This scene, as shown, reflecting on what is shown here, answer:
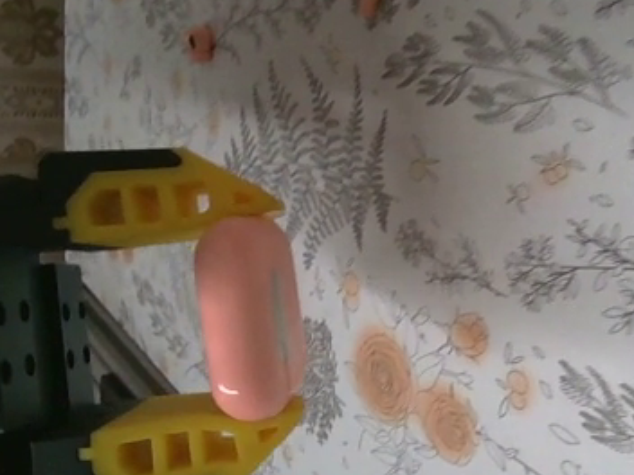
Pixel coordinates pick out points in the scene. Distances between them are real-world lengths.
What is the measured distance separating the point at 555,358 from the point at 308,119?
16.5 cm

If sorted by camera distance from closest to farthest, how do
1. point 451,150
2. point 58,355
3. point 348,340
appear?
point 58,355 → point 451,150 → point 348,340

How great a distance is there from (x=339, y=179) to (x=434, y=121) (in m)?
0.066

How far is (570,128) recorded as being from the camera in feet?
0.686

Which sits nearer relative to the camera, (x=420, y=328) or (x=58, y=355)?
(x=58, y=355)

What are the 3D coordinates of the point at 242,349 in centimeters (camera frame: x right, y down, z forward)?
(-2.1, 3.1, 19.7)

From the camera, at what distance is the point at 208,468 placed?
205 millimetres

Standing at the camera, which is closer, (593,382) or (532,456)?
(593,382)

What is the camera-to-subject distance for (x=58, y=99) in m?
0.753

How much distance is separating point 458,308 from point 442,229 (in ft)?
0.098

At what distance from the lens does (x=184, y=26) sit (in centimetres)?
43.9

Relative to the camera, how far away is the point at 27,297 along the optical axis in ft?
0.707

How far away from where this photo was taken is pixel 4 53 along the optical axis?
71.4cm

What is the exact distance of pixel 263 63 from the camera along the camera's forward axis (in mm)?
361

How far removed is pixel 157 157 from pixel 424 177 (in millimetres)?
104

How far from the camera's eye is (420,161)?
0.875 ft

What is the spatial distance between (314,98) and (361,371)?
126mm

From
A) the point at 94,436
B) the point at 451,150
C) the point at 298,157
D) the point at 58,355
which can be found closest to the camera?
the point at 94,436

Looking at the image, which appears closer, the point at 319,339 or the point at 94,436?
the point at 94,436

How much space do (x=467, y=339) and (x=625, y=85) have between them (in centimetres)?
10.5

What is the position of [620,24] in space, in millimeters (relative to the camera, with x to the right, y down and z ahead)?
(85, -60, 193)

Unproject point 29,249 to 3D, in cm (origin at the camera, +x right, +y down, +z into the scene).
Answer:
(-8.0, 0.3, 20.3)

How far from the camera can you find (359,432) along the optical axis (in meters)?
0.314
